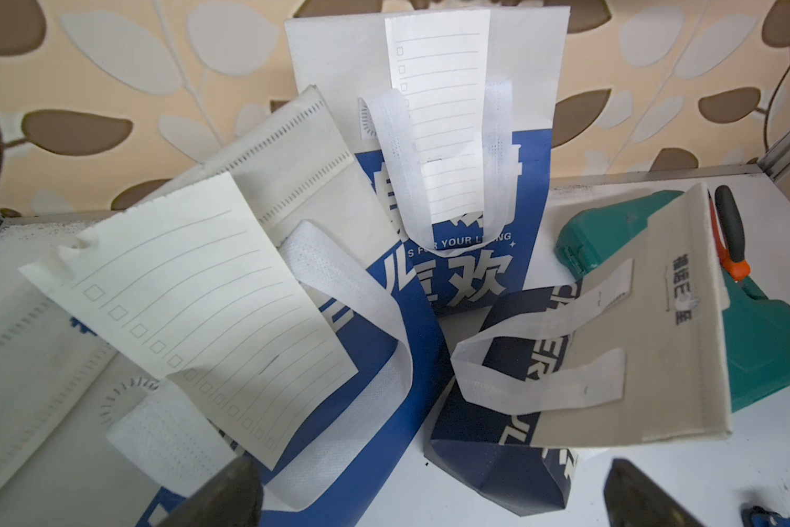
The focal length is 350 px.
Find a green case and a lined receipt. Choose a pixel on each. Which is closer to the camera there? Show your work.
Green case: at (775, 349), depth ≈ 35.5 cm
Lined receipt: at (180, 284), depth ≈ 13.1 cm
Compare the depths: 13.1 < 35.5
Answer: lined receipt
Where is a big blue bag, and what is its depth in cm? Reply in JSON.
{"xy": [341, 50], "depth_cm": 21.5}
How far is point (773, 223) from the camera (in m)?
0.531
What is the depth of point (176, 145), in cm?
42.2
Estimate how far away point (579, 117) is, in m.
0.482
